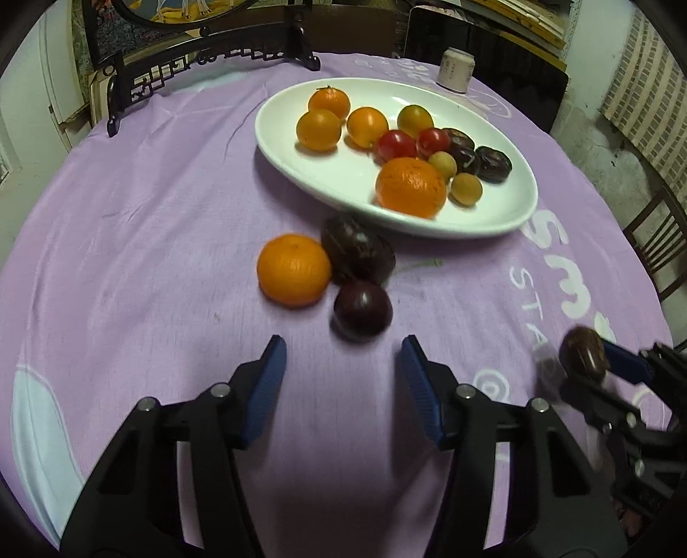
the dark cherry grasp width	3 cm
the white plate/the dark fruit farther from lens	the white plate
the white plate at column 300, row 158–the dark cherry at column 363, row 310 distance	14 cm
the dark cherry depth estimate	12 cm
